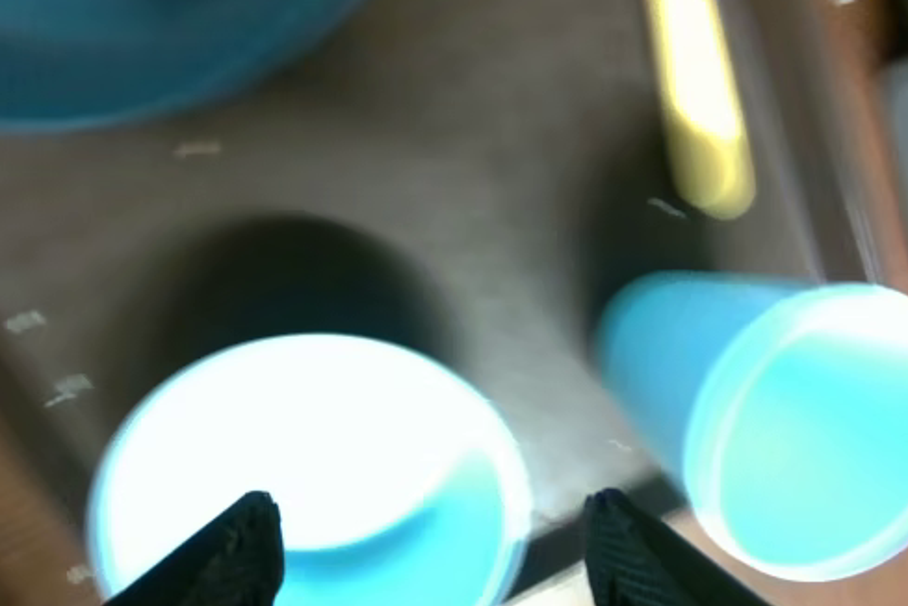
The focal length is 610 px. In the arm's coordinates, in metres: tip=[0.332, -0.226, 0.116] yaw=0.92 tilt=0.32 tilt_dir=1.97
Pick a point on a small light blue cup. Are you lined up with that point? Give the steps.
Small light blue cup: at (797, 389)
Where the gripper would land: (369, 341)
Offset right in the picture ≈ 0.130 m
Offset up in the picture ≈ -0.007 m
Picture right, in the arm's axes = (cos(yaw), sin(yaw)) = (cos(0.92), sin(0.92)) = (0.606, 0.796)
Picture up, in the arm's axes = (-sin(yaw), cos(yaw)) = (-0.796, 0.606)
Move = offset right × picture right + offset up × picture up = 0.130 × (0.606, 0.796) + (-0.007) × (-0.796, 0.606) = (0.084, 0.099) m
Target = tip + move = (0.332, -0.226) + (0.084, 0.099) = (0.416, -0.127) m
Length of the move = √(0.084² + 0.099²) = 0.130 m
Lined up (within 0.02 m)? 0.130 ≥ 0.02, so no
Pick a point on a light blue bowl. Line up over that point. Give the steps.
Light blue bowl: at (45, 49)
Where the gripper would land: (369, 341)
Offset right in the picture ≈ -0.092 m
Offset up in the picture ≈ 0.090 m
Picture right, in the arm's axes = (cos(yaw), sin(yaw)) = (cos(0.92), sin(0.92)) = (0.606, 0.796)
Picture up, in the arm's axes = (-sin(yaw), cos(yaw)) = (-0.796, 0.606)
Move = offset right × picture right + offset up × picture up = -0.092 × (0.606, 0.796) + 0.090 × (-0.796, 0.606) = (-0.127, -0.019) m
Target = tip + move = (0.332, -0.226) + (-0.127, -0.019) = (0.205, -0.245) m
Length of the move = √((-0.127)² + (-0.019)²) = 0.128 m
Lined up to begin with (within 0.02 m)? 0.128 ≥ 0.02, so no
